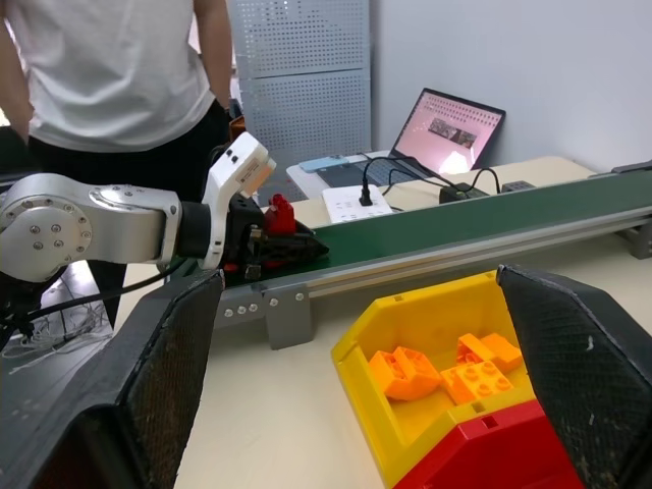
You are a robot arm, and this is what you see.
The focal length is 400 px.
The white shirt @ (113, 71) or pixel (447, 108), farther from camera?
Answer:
Pixel (447, 108)
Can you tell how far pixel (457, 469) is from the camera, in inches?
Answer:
About 8.8 in
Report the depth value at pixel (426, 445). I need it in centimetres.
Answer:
About 23.2 cm
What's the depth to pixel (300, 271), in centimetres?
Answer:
About 37.3 cm
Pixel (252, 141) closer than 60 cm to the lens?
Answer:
Yes
